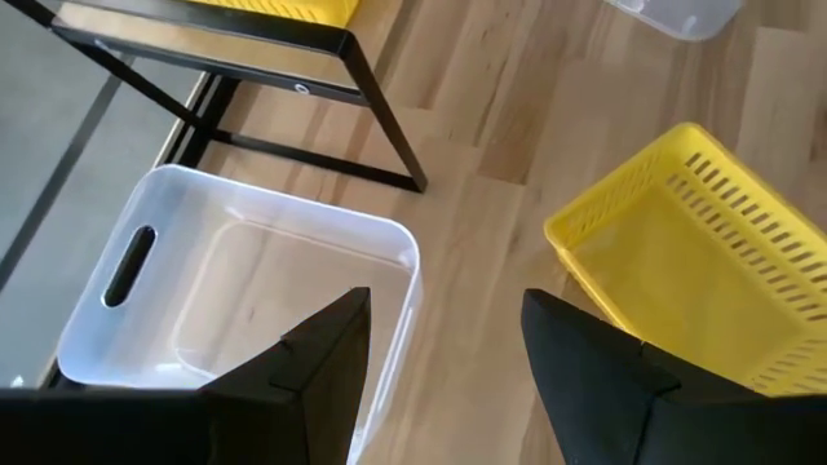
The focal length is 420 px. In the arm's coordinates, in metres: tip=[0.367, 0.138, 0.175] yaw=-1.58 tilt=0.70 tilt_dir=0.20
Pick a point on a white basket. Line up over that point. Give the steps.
White basket: pixel (194, 284)
Where the gripper would land: (481, 354)
Error right in the picture: about -0.226 m
Error up in the picture: about 0.056 m
Picture right, in the arm's axes = (cos(yaw), sin(yaw)) = (cos(-1.58), sin(-1.58)) = (-0.009, -1.000)
Picture up, in the arm's axes = (-sin(yaw), cos(yaw)) = (1.000, -0.009)
Move = error right * picture right + error up * picture up = -0.226 * (-0.009, -1.000) + 0.056 * (1.000, -0.009) = (0.058, 0.225) m
Target = tip + move = (0.367, 0.138) + (0.058, 0.225) = (0.425, 0.363) m
Length of the move = sqrt(0.058^2 + 0.225^2) = 0.232 m
Lined up before the move (within 0.02 m)? 0.232 >= 0.02, so no
